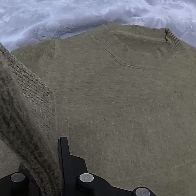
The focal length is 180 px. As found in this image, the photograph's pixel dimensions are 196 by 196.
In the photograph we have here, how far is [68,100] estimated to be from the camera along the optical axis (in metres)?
0.28

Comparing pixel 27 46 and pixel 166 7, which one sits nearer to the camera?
pixel 27 46

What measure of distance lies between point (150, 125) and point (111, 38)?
0.533 ft

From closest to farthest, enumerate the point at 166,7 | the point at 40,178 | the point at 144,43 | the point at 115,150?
the point at 40,178 → the point at 115,150 → the point at 144,43 → the point at 166,7

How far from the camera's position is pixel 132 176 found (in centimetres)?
26.7

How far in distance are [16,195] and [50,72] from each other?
0.832ft

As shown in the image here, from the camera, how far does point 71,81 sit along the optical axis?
0.29 metres

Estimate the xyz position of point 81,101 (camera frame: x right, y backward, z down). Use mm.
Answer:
(-27, -287, 5)

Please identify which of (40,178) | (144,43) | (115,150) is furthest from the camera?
(144,43)

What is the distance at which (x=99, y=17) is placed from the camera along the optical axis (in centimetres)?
31.9

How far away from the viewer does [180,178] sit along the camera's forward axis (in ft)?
0.90

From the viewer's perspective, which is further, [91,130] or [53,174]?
[91,130]

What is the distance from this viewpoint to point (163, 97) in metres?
0.30

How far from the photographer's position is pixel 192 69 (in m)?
0.33

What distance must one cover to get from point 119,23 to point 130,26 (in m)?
0.02

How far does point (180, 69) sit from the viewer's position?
324 millimetres

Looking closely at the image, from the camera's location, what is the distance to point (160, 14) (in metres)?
0.34

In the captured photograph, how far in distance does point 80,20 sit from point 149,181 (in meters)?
0.31

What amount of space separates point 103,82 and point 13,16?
0.24 m

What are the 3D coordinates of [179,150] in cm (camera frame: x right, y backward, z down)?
(14.9, -28.8, 9.1)

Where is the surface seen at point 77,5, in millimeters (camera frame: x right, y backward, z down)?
(-34, -330, -188)

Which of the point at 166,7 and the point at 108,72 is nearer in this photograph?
the point at 108,72

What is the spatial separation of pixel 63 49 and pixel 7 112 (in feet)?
0.92
